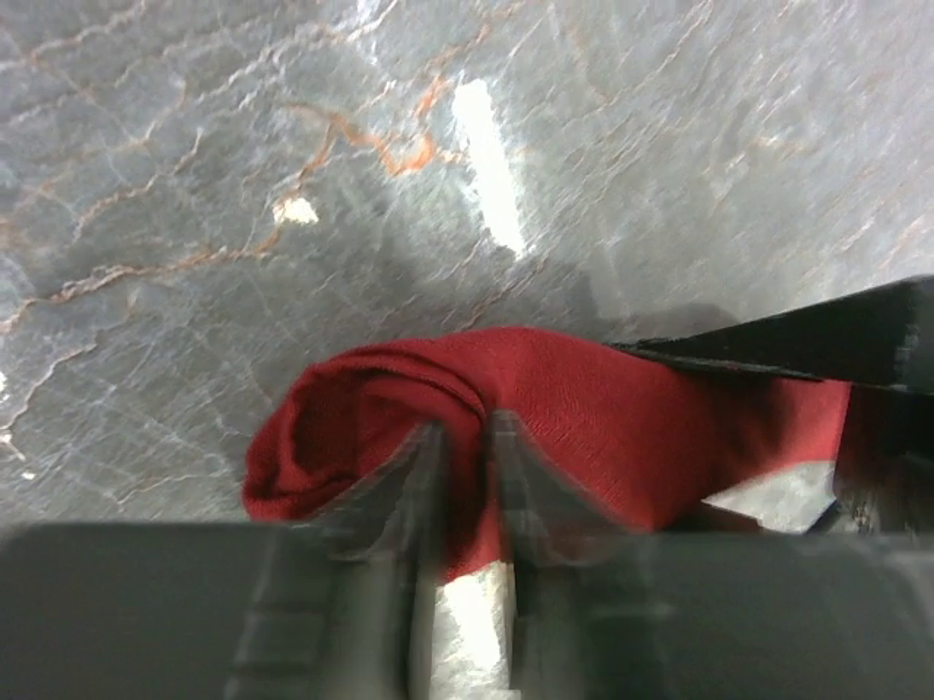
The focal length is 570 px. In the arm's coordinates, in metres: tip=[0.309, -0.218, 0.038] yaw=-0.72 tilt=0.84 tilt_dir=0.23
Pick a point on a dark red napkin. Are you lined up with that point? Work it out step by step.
Dark red napkin: pixel (650, 436)
Going straight down, the gripper lands at: (416, 395)
Offset right in the image ≈ 0.055 m
Offset up in the image ≈ -0.011 m
Image right, in the arm's axes = (cos(yaw), sin(yaw)) = (cos(-0.72), sin(-0.72)) = (0.752, -0.659)
Image up, in the arm's axes = (-sin(yaw), cos(yaw)) = (0.659, 0.752)
Move = offset right × image right + offset up × image up = 0.055 × (0.752, -0.659) + (-0.011) × (0.659, 0.752) = (0.034, -0.045) m
Target = tip + move = (0.309, -0.218) + (0.034, -0.045) = (0.343, -0.263) m
Length of the move = √(0.034² + (-0.045)²) = 0.056 m
Lined up (within 0.02 m)? 0.056 ≥ 0.02, so no
